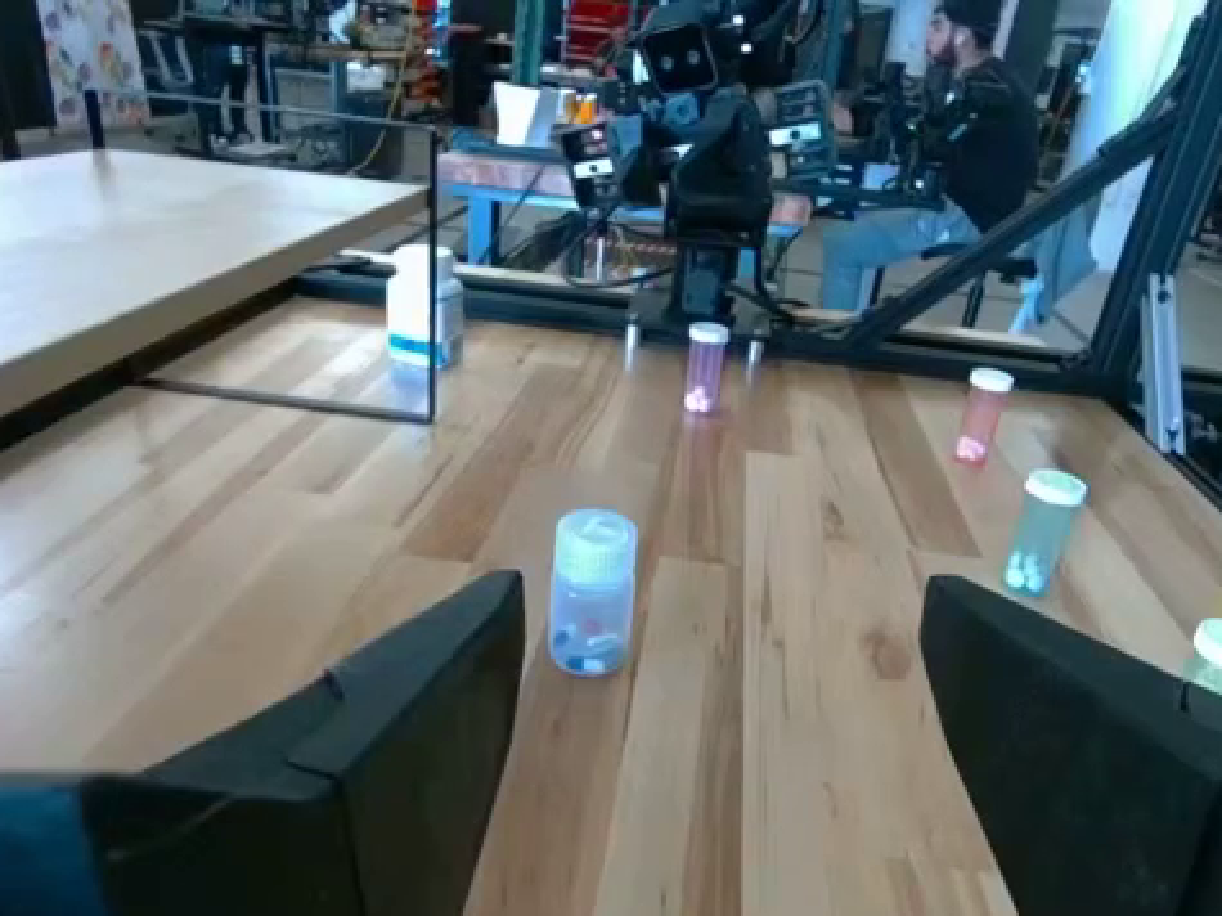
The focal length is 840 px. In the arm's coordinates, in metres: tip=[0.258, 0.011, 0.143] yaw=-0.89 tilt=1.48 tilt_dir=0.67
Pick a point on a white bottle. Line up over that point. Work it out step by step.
White bottle: pixel (592, 577)
Spot straight below the gripper: below the picture
Gap right in the picture: about -0.027 m
Gap up in the picture: about 0.178 m
Picture right, in the arm's axes = (cos(yaw), sin(yaw)) = (cos(-0.89), sin(-0.89)) = (0.629, -0.777)
Picture up, in the arm's axes = (-sin(yaw), cos(yaw)) = (0.777, 0.629)
Move = gap right * picture right + gap up * picture up = -0.027 * (0.629, -0.777) + 0.178 * (0.777, 0.629) = (0.121, 0.133) m
Goal = tip + move = (0.258, 0.011) + (0.121, 0.133) = (0.379, 0.144) m
Length of the move = sqrt(0.121^2 + 0.133^2) = 0.180 m
Lined up before the move (within 0.02 m)? 0.180 >= 0.02, so no
